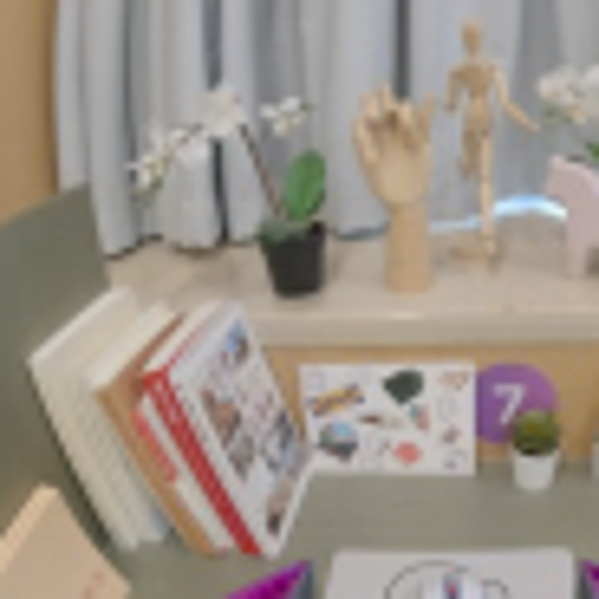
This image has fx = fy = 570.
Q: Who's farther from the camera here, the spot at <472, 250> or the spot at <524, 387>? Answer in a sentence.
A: It's the spot at <472, 250>.
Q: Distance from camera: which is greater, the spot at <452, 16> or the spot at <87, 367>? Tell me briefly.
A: The spot at <452, 16>, by depth.
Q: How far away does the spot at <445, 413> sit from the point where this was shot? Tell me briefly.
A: Looks like 65.9 cm.
